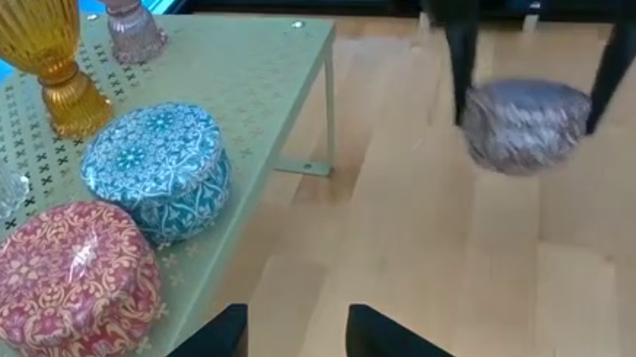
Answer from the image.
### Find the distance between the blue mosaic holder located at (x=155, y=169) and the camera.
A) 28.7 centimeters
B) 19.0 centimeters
B)

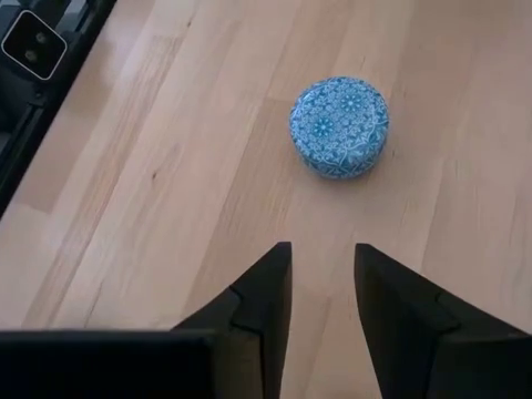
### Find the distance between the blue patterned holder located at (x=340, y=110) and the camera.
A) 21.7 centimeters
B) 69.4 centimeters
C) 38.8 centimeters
A)

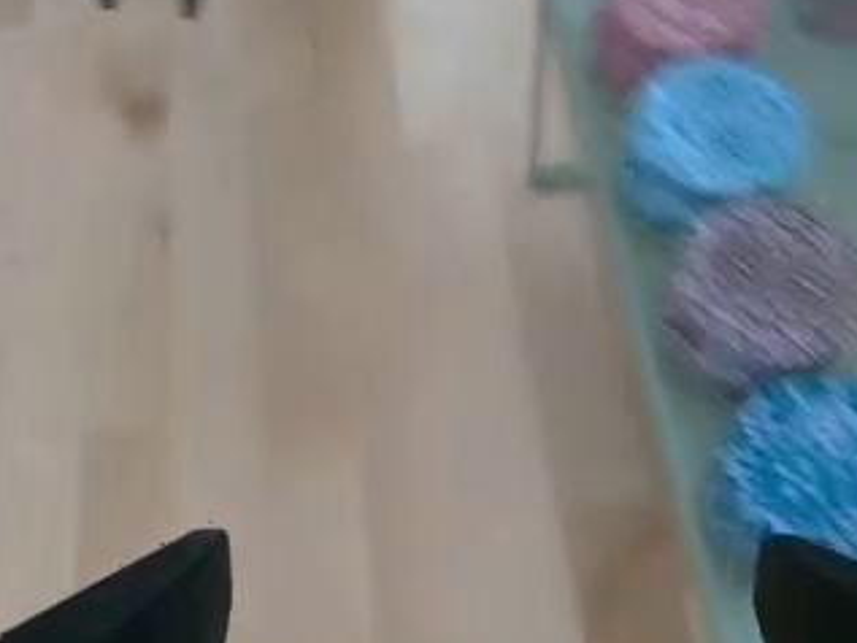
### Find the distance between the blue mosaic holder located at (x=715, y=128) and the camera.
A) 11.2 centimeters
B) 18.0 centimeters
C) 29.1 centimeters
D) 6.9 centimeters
C)

